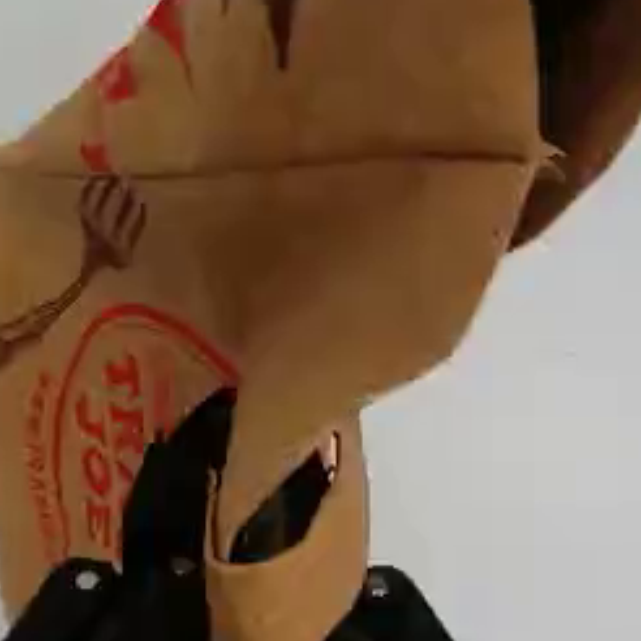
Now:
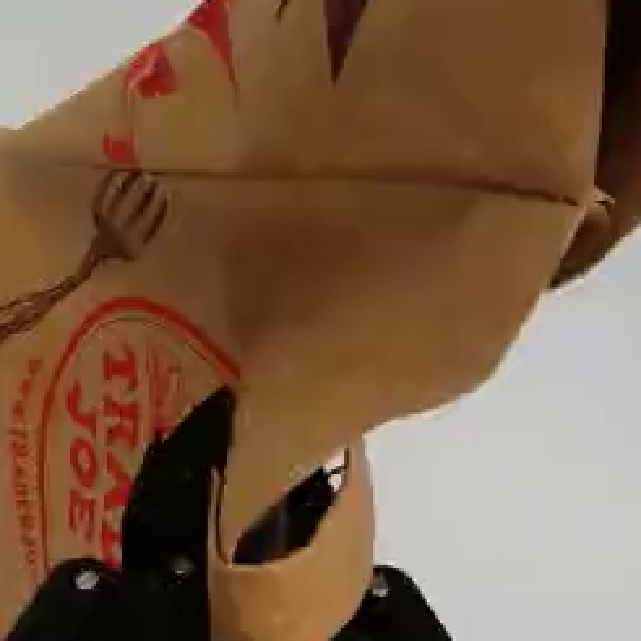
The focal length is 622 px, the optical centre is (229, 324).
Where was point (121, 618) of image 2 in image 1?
on the gripper
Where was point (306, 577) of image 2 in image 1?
moved
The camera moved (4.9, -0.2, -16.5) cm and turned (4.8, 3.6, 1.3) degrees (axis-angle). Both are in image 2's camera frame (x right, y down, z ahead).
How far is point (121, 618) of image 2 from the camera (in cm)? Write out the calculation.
Same point in image 1: it moves with the camera, so can't triangulate
Depth ≈ 12.3 cm
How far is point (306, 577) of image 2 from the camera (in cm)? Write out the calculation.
Same point in image 1: it moved, so can't triangulate
Depth ≈ 12.9 cm
